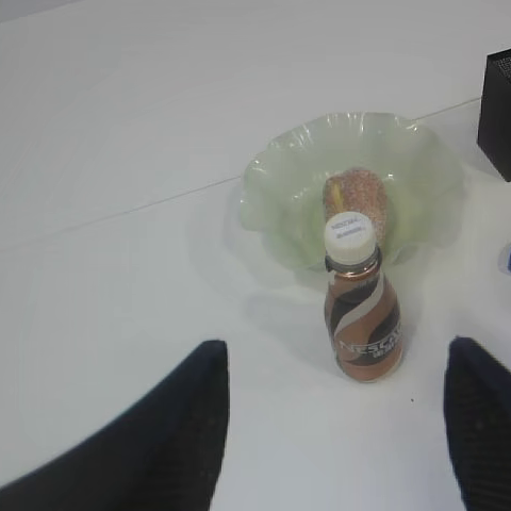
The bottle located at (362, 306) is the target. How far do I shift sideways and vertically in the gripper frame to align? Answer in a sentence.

Move 20 mm right and 95 mm down.

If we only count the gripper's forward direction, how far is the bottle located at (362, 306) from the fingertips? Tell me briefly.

The bottle located at (362, 306): 210 mm.

